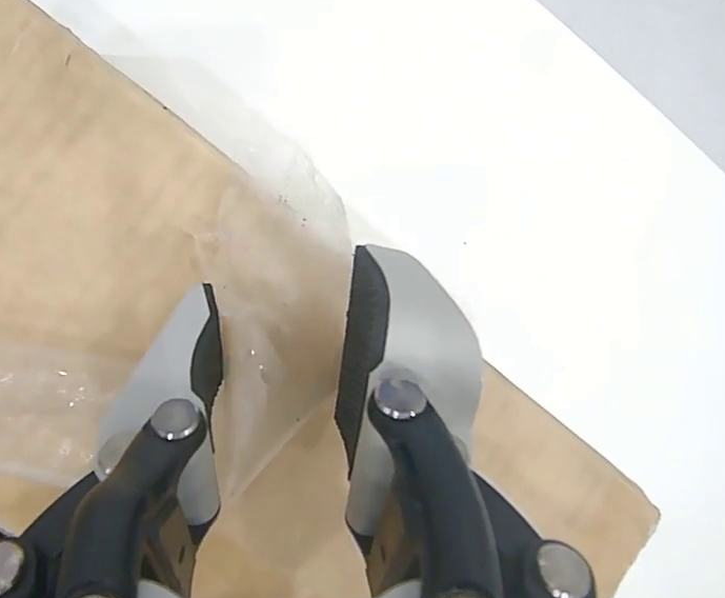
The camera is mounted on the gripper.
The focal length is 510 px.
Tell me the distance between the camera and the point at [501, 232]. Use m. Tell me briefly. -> 0.343 m, roughly.
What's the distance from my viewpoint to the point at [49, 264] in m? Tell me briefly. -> That's 0.143 m.
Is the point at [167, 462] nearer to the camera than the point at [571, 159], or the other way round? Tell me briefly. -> I'd say the point at [167, 462].
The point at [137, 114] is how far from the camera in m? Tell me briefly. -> I'd say 0.141 m.
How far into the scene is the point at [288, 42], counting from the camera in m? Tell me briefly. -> That's 0.291 m.
